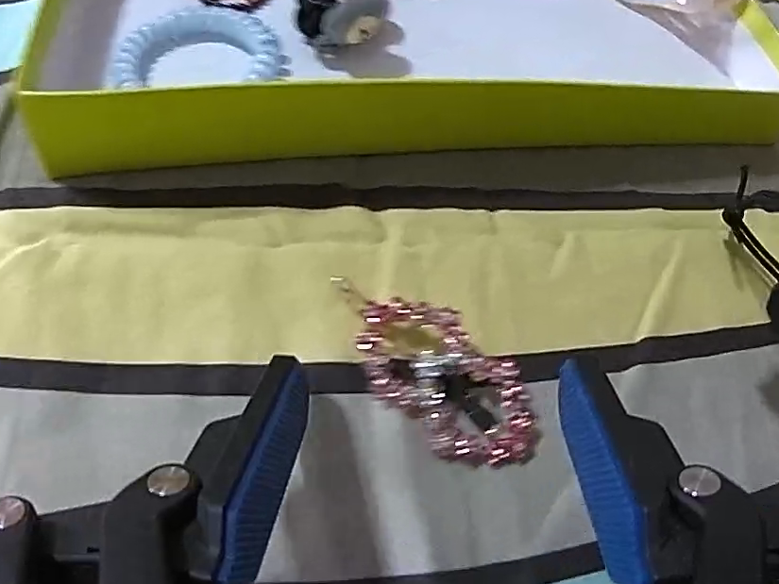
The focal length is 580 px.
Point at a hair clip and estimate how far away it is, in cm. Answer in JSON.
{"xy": [426, 367], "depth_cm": 13.4}
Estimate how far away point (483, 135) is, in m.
0.171
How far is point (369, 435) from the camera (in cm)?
12.6
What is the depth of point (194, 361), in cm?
12.7
